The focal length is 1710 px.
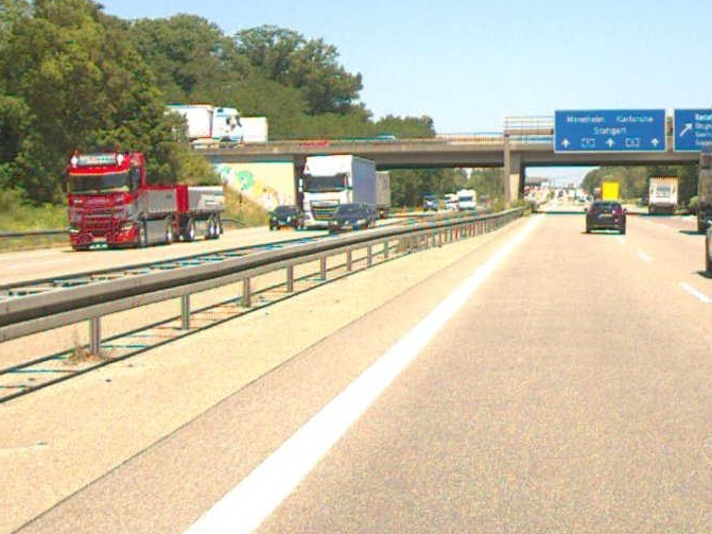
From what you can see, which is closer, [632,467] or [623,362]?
[632,467]

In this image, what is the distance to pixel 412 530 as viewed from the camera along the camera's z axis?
27.1ft

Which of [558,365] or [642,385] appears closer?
[642,385]

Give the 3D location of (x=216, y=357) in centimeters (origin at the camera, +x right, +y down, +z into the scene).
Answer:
(-134, 84, 1732)

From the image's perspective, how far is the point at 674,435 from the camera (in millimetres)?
11213

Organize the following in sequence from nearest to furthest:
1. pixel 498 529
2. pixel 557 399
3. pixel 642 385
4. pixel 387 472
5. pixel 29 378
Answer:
pixel 498 529
pixel 387 472
pixel 557 399
pixel 642 385
pixel 29 378

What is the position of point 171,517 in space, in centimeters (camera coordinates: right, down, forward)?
(-88, 116, 862)

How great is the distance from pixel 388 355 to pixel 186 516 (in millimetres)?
8704

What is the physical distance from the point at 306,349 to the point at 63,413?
210 inches

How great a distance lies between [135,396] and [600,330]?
810 cm

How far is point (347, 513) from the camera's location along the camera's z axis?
8765 mm

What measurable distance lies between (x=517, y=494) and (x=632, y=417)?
3225 millimetres

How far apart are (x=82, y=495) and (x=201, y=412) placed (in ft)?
11.6

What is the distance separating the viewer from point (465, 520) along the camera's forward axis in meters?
8.45

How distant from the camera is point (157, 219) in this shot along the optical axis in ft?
229

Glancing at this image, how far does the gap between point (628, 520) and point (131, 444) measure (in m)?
4.07

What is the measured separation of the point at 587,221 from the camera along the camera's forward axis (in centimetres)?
7290

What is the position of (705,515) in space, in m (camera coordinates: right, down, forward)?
(1.72, 1.17, 8.38)

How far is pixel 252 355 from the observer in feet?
58.0

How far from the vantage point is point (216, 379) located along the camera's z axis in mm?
15222

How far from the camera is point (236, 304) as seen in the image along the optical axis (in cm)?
2645

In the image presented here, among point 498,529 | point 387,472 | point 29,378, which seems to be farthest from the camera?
point 29,378

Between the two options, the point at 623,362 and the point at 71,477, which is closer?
the point at 71,477
